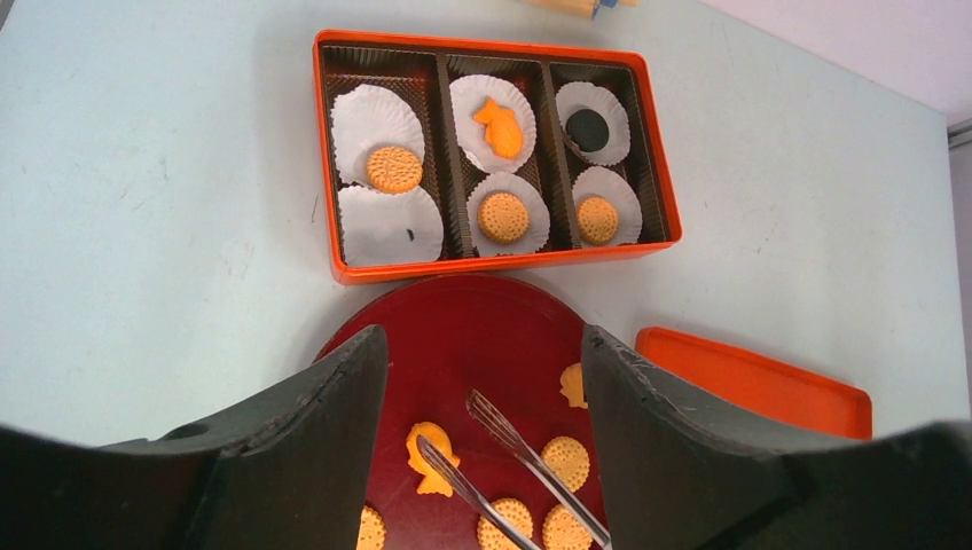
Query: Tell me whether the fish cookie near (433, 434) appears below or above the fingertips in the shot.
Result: Below.
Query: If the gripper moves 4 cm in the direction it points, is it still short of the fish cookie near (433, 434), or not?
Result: Yes.
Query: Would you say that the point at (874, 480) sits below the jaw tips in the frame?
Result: Yes.
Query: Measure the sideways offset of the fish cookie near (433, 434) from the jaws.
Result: 43 mm left.
